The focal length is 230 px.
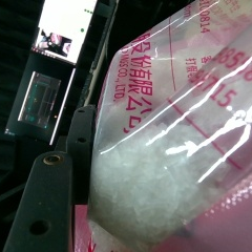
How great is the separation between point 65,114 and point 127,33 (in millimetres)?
746

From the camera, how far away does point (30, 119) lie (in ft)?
4.693

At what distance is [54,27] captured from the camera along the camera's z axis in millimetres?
1364

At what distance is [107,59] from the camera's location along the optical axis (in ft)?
3.260

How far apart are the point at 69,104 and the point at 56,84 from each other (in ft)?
0.504

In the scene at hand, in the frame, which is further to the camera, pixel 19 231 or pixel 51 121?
pixel 51 121

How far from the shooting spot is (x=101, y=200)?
0.262 feet

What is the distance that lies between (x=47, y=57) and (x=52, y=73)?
0.335 ft

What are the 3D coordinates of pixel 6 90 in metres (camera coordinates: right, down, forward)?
(-0.897, -0.265, 1.631)

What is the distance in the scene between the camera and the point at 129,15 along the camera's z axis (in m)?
0.894

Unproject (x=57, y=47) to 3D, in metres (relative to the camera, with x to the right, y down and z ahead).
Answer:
(-0.431, -0.491, 1.388)

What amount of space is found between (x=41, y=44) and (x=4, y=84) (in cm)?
49.8

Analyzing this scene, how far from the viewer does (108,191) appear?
0.079 meters

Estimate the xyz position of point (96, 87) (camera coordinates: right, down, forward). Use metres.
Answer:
(-0.148, -0.194, 1.144)

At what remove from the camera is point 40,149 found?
155.2 cm

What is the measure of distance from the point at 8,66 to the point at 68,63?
54.4 cm

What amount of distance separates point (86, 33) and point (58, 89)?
39.7 centimetres

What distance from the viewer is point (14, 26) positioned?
157.3cm

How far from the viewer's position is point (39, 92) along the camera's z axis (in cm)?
141.5
